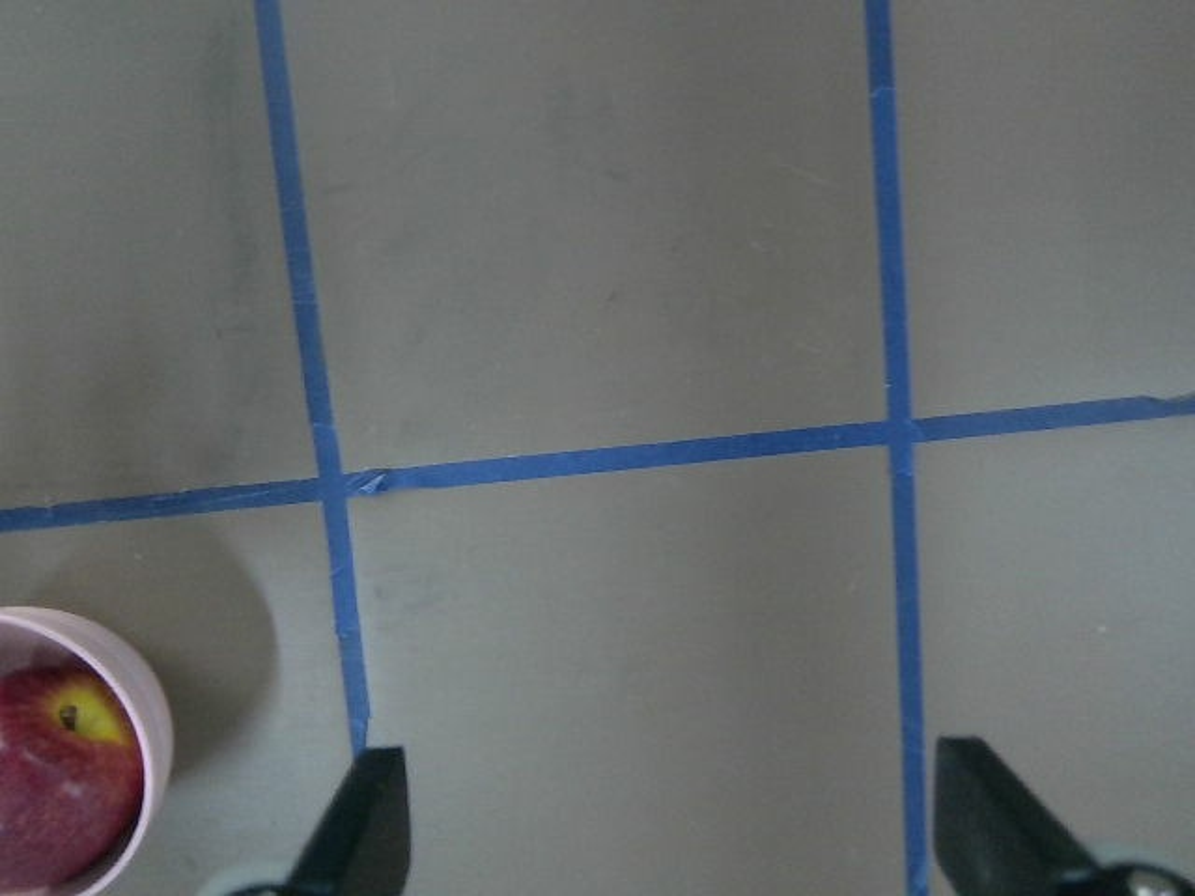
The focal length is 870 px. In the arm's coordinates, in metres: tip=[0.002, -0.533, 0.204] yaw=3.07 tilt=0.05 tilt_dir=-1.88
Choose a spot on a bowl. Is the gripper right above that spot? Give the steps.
Bowl: pixel (64, 630)
Where the gripper would land: (629, 563)
Error right in the image ~ -0.207 m
Error up in the image ~ -0.011 m
Image right, in the arm's axes = (cos(yaw), sin(yaw)) = (cos(3.07), sin(3.07)) = (-0.997, 0.072)
Image up, in the arm's axes = (-sin(yaw), cos(yaw)) = (-0.072, -0.997)
Move = error right * image right + error up * image up = -0.207 * (-0.997, 0.072) + (-0.011) * (-0.072, -0.997) = (0.207, -0.004) m
New position = tip + move = (0.002, -0.533) + (0.207, -0.004) = (0.209, -0.537) m
Length of the move = sqrt(0.207**2 + (-0.004)**2) = 0.207 m
Lined up (within 0.02 m)? 0.207 >= 0.02, so no
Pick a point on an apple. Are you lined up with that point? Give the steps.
Apple: pixel (71, 773)
Where the gripper would land: (629, 563)
Error right in the image ~ -0.201 m
Error up in the image ~ -0.061 m
Image right, in the arm's axes = (cos(yaw), sin(yaw)) = (cos(3.07), sin(3.07)) = (-0.997, 0.072)
Image up, in the arm's axes = (-sin(yaw), cos(yaw)) = (-0.072, -0.997)
Move = error right * image right + error up * image up = -0.201 * (-0.997, 0.072) + (-0.061) * (-0.072, -0.997) = (0.205, 0.046) m
New position = tip + move = (0.002, -0.533) + (0.205, 0.046) = (0.207, -0.487) m
Length of the move = sqrt(0.205**2 + 0.046**2) = 0.210 m
Lined up (within 0.02 m)? 0.210 >= 0.02, so no
